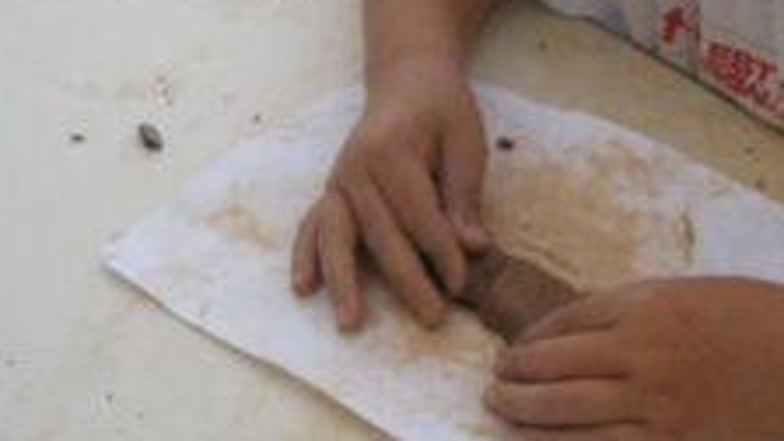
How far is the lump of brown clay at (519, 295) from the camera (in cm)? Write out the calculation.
Opposite edges: (471, 257), (559, 308)
Real size: about 5.5 cm
Size in the image = sqrt((559 - 471)^2 + (308 - 257)^2) = 102 px
Focal length: about 1240 px
Distance = focal length * real size / size in the image = 1240 * 5.5 / 102 = 66.9 cm
